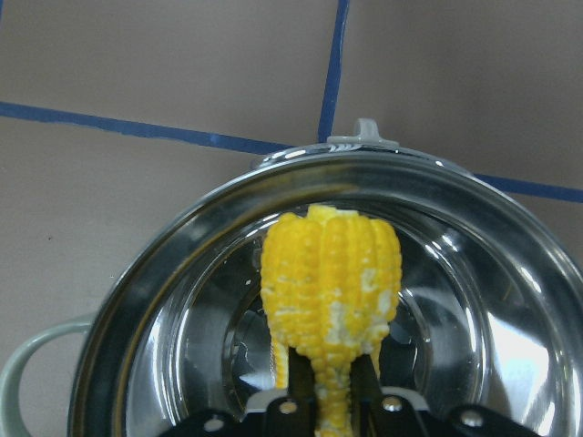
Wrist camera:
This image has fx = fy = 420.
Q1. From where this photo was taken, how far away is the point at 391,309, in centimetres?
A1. It's 15.1 centimetres away.

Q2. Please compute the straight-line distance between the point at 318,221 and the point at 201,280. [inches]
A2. Somewhere around 4.6 inches.

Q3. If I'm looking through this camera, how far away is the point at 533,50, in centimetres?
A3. It's roughly 31.5 centimetres from the lens.

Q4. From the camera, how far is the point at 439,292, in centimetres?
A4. Roughly 25.7 centimetres from the viewpoint.

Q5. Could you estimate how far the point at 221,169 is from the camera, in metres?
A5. Approximately 0.305 metres.

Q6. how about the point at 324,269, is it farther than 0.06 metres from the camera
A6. yes

